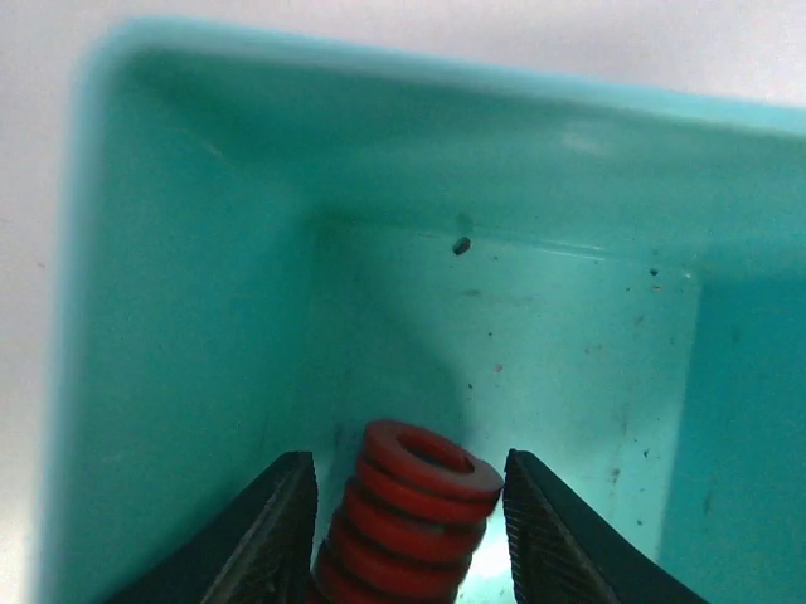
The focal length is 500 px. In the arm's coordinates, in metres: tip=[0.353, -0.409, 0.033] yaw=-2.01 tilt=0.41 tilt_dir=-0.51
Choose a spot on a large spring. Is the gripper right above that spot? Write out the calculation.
Large spring: at (409, 521)
Going straight down, the gripper lands at: (405, 484)
Offset right in the picture ≈ 0.000 m
Offset up in the picture ≈ -0.001 m
Picture right, in the arm's axes = (cos(yaw), sin(yaw)) = (cos(-2.01), sin(-2.01)) = (-0.425, -0.905)
Picture up, in the arm's axes = (-sin(yaw), cos(yaw)) = (0.905, -0.425)
Move = offset right * picture right + offset up * picture up = 0.000 * (-0.425, -0.905) + (-0.001) * (0.905, -0.425) = (-0.001, 0.000) m
Goal = tip + move = (0.353, -0.409) + (-0.001, 0.000) = (0.352, -0.409) m
Distance to move = sqrt((-0.001)^2 + 0.000^2) = 0.001 m
Lined up (within 0.02 m)? 0.001 < 0.02, so yes
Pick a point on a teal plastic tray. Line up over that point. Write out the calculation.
Teal plastic tray: at (639, 380)
Going straight down, the gripper lands at: (405, 484)
Offset right in the picture ≈ 0.056 m
Offset up in the picture ≈ 0.015 m
Picture right, in the arm's axes = (cos(yaw), sin(yaw)) = (cos(-2.01), sin(-2.01)) = (-0.425, -0.905)
Picture up, in the arm's axes = (-sin(yaw), cos(yaw)) = (0.905, -0.425)
Move = offset right * picture right + offset up * picture up = 0.056 * (-0.425, -0.905) + 0.015 * (0.905, -0.425) = (-0.010, -0.057) m
Goal = tip + move = (0.353, -0.409) + (-0.010, -0.057) = (0.343, -0.466) m
Distance to move = sqrt((-0.010)^2 + (-0.057)^2) = 0.058 m
Lined up before moving (within 0.02 m)? 0.058 >= 0.02, so no
